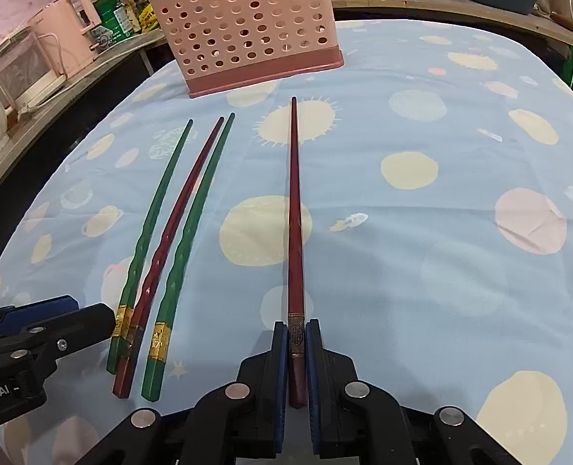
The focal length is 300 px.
Distance of the point at 473,415 from the lens?
Answer: about 8.5cm
Quick one: depth of the pink perforated utensil basket at pixel 246,29?
Answer: about 26.4cm
Estimate the camera's range to the dark red chopstick at pixel 296,232.
Answer: about 16.0cm
What is the Euclidean distance between the pink perforated utensil basket at pixel 246,29 and the point at 506,277?
Answer: about 31.1cm
Could you estimate how far the point at 161,46 is from the camera?
Answer: about 69.2cm
Depth to the point at 183,307, please.
Answer: about 14.9cm
